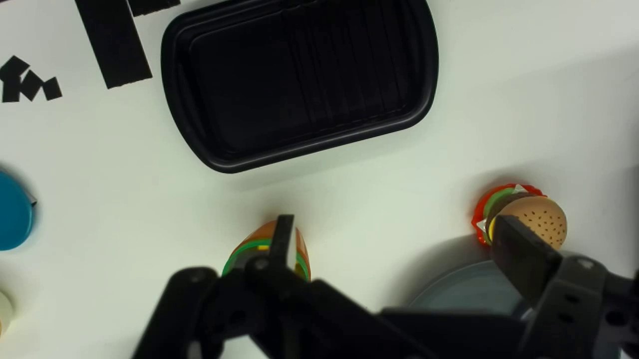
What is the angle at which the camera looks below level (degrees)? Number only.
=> 76
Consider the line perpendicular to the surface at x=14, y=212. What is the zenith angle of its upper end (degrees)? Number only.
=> 1
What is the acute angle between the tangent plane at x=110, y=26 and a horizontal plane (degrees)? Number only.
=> 1
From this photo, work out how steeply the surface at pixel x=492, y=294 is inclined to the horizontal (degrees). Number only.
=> 2
